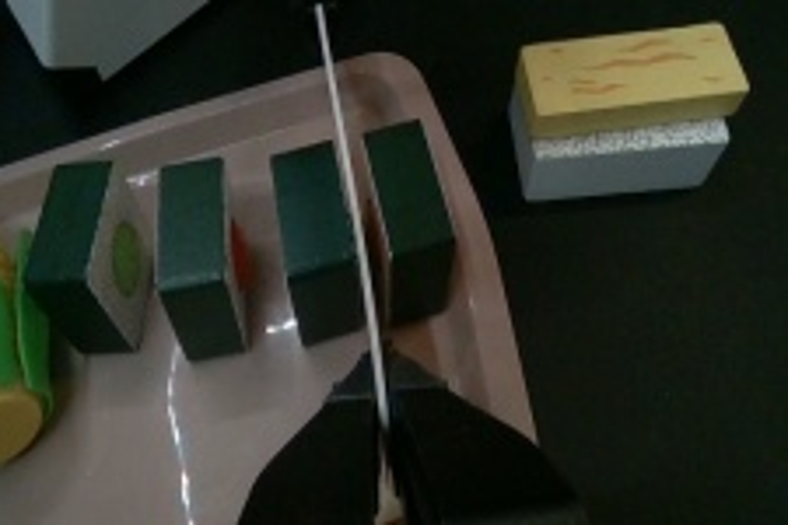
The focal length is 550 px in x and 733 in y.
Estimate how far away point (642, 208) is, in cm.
21.1
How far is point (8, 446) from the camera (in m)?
0.172
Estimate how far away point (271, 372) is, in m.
0.192
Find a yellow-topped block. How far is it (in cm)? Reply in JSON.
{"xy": [586, 85], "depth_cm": 19.1}
